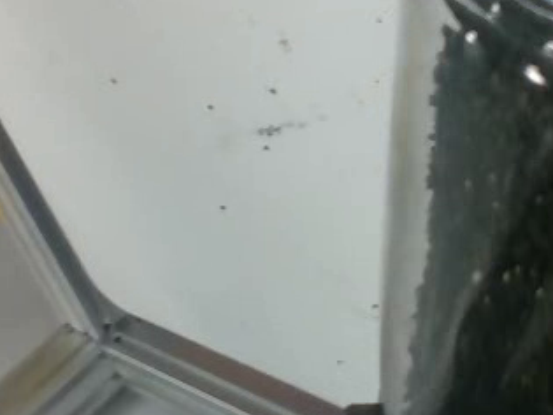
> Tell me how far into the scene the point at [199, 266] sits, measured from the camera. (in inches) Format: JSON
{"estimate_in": 26.0}
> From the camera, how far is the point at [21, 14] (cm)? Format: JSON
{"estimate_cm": 60.8}
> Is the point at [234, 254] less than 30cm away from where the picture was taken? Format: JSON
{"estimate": false}
